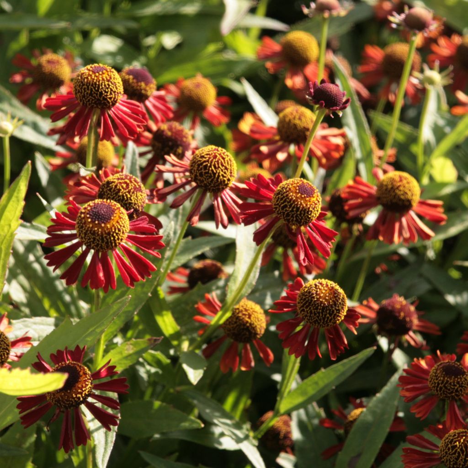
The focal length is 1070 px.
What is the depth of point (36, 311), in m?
0.445
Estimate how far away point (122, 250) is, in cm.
37.9
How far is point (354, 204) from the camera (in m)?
0.470
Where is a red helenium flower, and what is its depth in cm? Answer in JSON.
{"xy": [73, 397], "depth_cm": 36.2}
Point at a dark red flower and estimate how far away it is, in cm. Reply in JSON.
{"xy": [101, 241], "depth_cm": 37.0}
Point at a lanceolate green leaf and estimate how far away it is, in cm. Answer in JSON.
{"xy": [355, 125], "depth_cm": 52.6}
